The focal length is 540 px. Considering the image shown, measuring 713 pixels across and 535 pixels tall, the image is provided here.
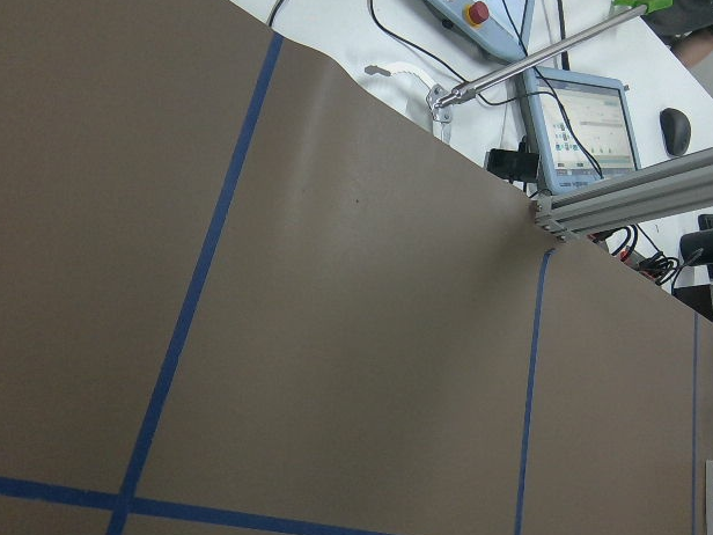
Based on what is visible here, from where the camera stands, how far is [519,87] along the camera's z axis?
2.779 ft

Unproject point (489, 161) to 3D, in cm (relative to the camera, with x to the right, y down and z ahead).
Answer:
(19.4, -15.5, 78.7)

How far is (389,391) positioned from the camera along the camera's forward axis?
19.40 inches

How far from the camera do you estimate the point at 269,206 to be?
45.1 cm

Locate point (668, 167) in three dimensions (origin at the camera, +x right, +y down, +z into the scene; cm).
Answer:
(31.3, -10.1, 53.8)

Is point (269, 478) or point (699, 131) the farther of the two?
point (699, 131)

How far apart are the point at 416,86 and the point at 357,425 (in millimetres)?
458

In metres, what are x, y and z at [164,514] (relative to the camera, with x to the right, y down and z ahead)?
(-0.130, 0.168, 0.367)

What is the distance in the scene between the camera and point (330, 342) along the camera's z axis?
18.32 inches

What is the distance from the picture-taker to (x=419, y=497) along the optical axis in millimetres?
494

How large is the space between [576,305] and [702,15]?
4.315 ft

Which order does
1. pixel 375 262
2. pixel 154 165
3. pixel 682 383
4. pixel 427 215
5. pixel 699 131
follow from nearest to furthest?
pixel 154 165 < pixel 375 262 < pixel 427 215 < pixel 682 383 < pixel 699 131

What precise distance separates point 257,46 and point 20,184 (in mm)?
227

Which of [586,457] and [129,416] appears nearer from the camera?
[129,416]

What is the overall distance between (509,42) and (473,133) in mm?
166

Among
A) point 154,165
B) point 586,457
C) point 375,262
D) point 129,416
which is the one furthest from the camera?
point 586,457

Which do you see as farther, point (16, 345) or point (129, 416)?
point (129, 416)

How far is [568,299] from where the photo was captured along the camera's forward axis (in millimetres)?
678

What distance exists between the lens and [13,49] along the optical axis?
0.36m

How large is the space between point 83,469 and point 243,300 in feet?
0.51

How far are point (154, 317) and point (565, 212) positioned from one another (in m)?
0.47

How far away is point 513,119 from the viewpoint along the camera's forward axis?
0.84 metres

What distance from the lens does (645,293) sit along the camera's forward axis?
0.79 meters
